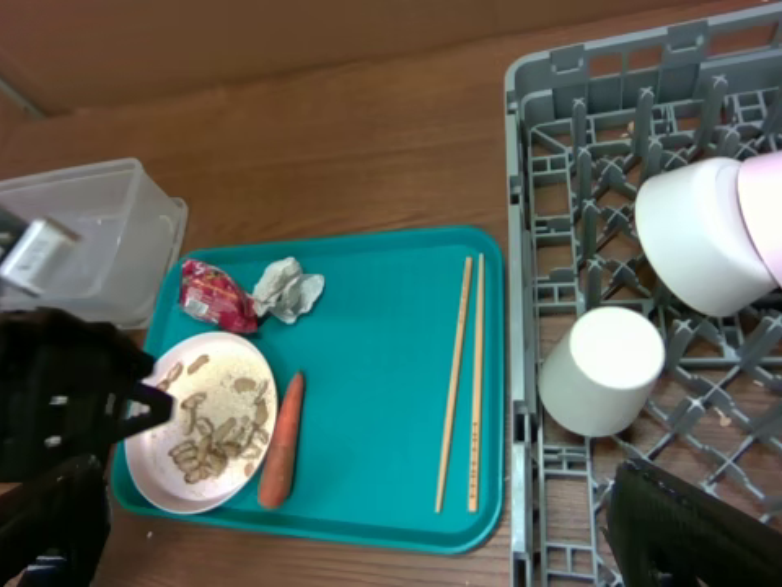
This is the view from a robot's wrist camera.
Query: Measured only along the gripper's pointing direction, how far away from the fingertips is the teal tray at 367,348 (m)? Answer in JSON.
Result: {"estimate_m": 0.390}
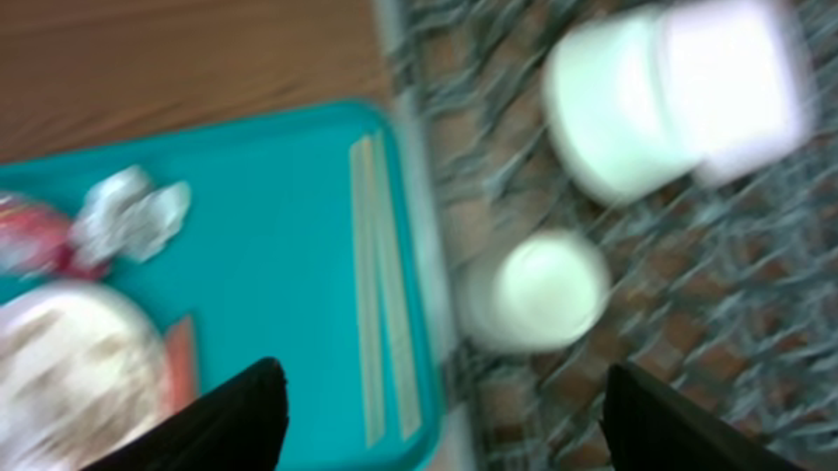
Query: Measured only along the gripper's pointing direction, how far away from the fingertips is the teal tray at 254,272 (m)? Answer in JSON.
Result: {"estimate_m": 0.252}
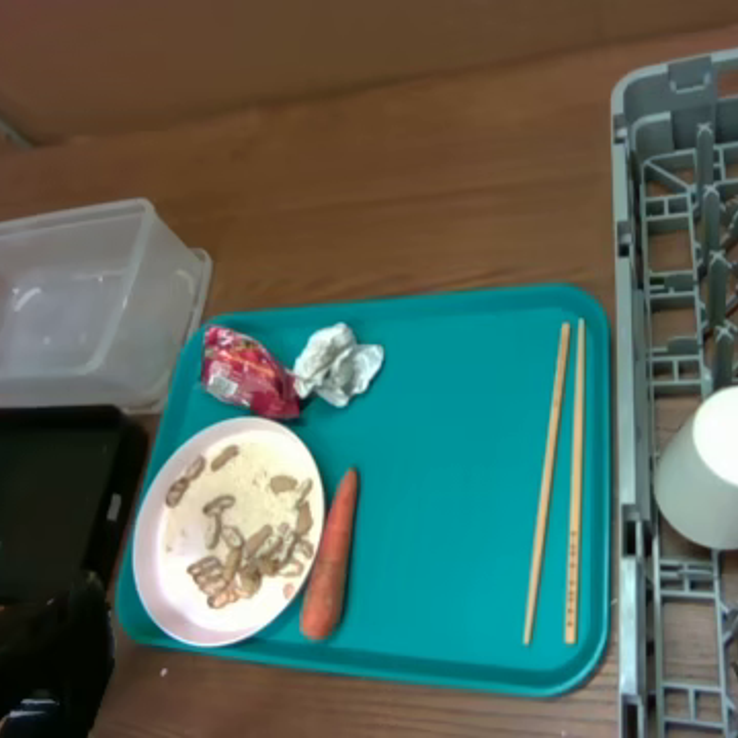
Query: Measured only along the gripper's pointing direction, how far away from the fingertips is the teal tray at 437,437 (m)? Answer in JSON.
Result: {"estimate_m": 0.390}
